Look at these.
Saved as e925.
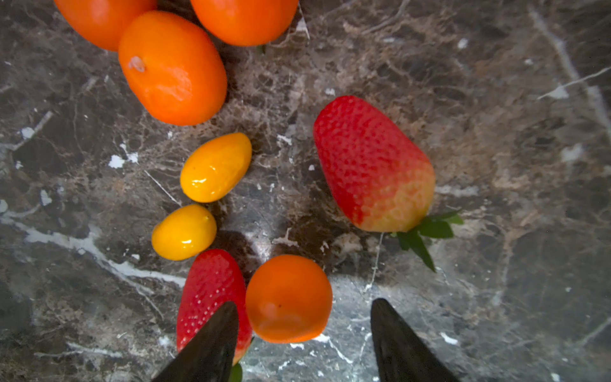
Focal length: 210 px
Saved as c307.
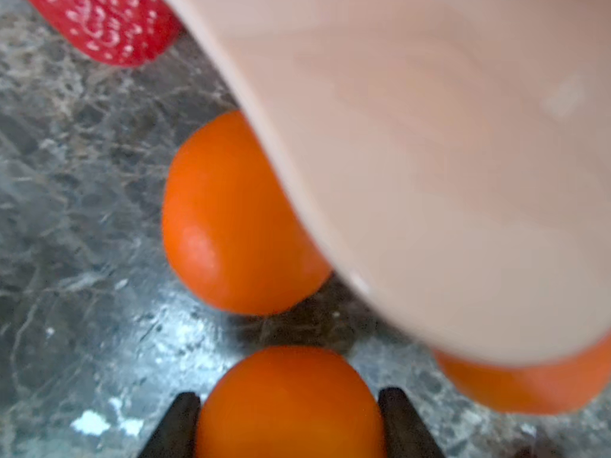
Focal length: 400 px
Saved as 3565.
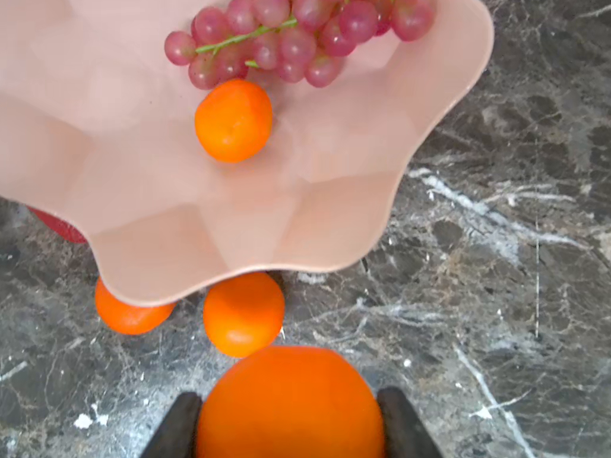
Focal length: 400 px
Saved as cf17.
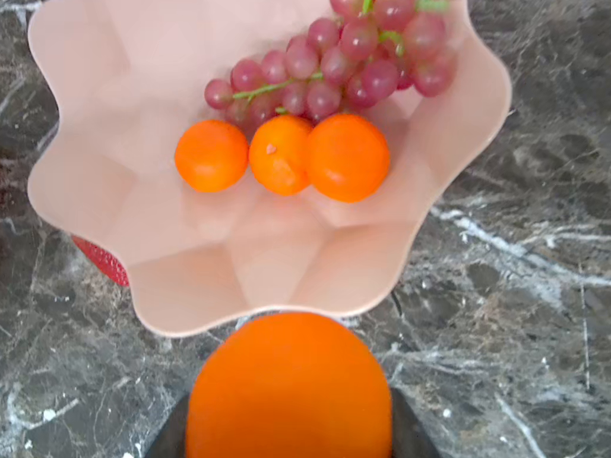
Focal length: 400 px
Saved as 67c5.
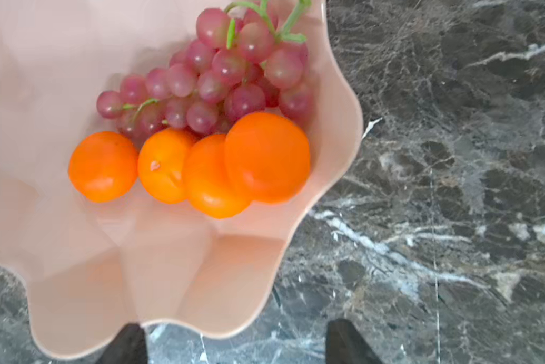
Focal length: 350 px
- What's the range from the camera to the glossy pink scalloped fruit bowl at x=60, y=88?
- 25.0 centimetres
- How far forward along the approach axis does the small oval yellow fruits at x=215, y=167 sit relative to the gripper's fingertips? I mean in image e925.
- 3.1 centimetres
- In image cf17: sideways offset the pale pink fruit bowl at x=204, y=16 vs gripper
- 5.6 centimetres to the left
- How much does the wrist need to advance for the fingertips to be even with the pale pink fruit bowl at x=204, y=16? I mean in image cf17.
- 22.5 centimetres
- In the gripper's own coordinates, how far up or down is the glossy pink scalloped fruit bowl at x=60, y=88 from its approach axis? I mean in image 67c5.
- 0.4 centimetres up
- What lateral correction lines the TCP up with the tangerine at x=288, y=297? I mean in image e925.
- 0.6 centimetres to the left
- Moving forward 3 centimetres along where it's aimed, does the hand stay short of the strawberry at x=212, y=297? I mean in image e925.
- No
